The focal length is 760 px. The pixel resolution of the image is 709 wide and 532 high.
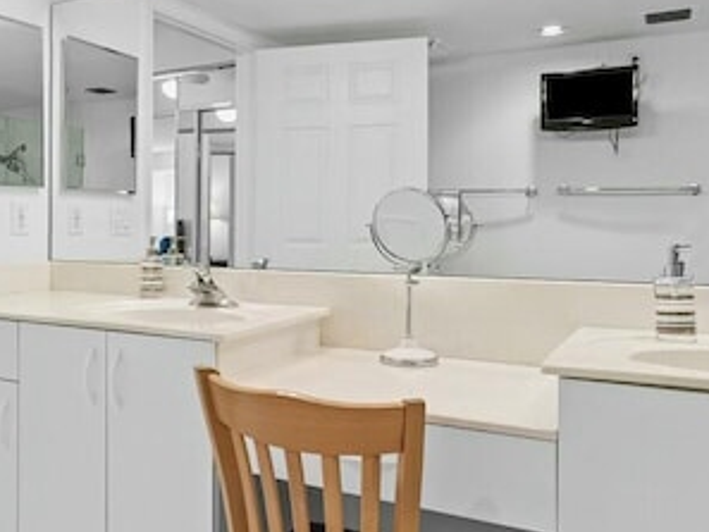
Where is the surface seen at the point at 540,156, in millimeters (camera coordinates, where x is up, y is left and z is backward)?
(275, -450, -1975)

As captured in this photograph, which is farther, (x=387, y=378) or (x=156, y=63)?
(x=156, y=63)

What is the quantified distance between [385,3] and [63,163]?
127cm

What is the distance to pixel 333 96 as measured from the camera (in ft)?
7.15

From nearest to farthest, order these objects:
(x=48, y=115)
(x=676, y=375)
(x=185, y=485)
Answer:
(x=676, y=375), (x=185, y=485), (x=48, y=115)

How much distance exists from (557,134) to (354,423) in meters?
1.05

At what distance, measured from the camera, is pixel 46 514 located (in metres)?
1.87

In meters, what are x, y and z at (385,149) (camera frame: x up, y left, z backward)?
(0.32, -0.08, -2.12)

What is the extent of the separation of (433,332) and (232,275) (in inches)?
25.6

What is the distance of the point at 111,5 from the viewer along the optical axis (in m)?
2.46

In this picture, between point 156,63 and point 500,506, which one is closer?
point 500,506

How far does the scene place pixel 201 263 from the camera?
2401mm

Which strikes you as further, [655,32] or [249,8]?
[249,8]

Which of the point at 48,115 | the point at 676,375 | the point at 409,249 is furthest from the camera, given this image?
the point at 48,115

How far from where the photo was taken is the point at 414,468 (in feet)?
4.07

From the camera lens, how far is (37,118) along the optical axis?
251cm

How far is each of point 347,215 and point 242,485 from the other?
0.99 m

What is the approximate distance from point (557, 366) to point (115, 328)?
99cm

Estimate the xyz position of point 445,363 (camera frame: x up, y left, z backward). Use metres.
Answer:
(-0.24, -0.22, -1.97)

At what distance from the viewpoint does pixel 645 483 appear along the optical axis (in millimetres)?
1280

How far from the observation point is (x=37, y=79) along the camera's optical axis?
2.50 meters

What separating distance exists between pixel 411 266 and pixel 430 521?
0.68 m

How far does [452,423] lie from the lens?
1.43 m
